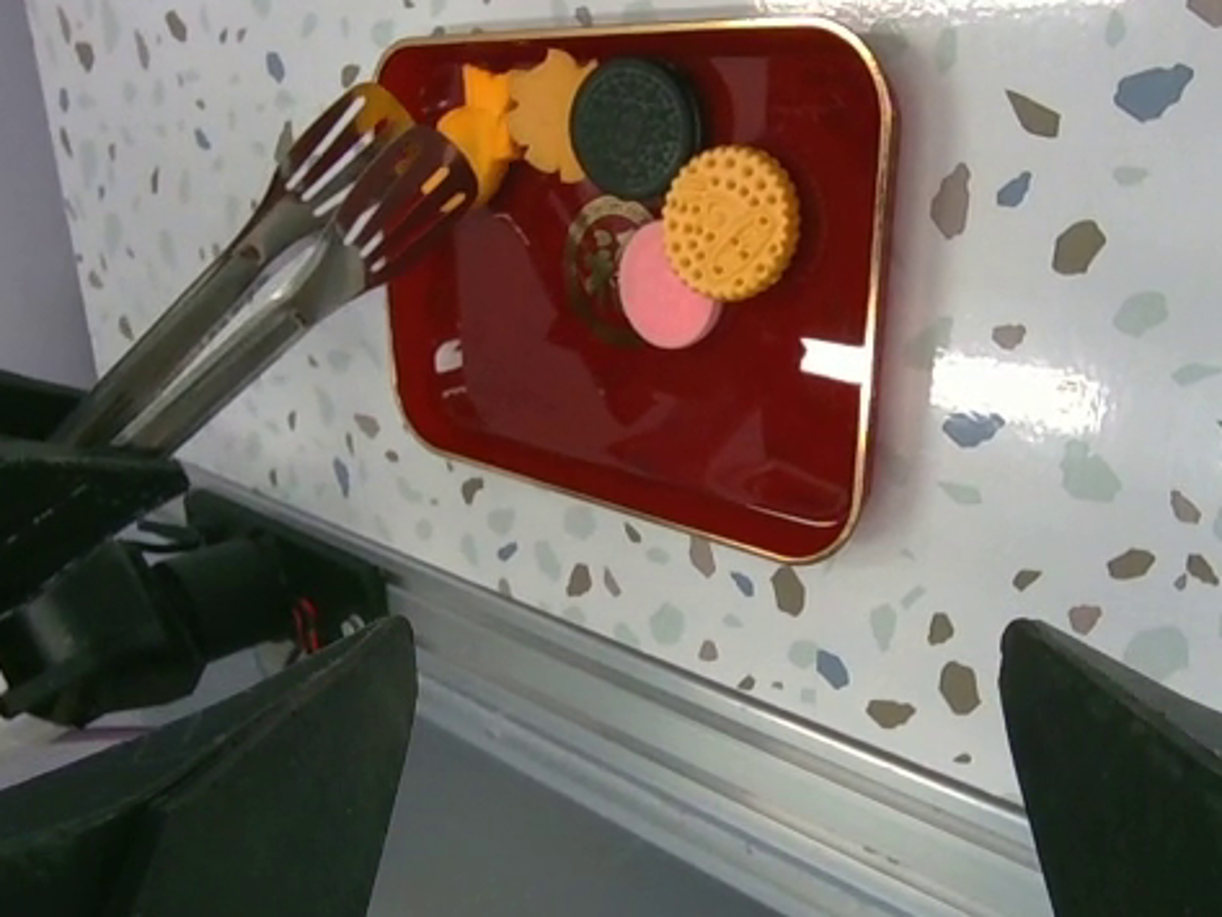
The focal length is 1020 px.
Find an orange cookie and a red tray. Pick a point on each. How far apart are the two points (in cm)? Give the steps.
Orange cookie: pixel (732, 205), depth: about 32.0 cm
Red tray: pixel (732, 440), depth: about 36.6 cm
Difference in the image plane: about 7.1 cm
Depth difference = 36.6 - 32.0 = 4.6 cm
Distance = sqrt(difference in the image plane^2 + depth difference^2) = sqrt(7.1^2 + 4.6^2) = 8.5 cm
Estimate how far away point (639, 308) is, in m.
0.364
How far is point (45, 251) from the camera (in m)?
0.708
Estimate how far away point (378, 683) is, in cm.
13.3
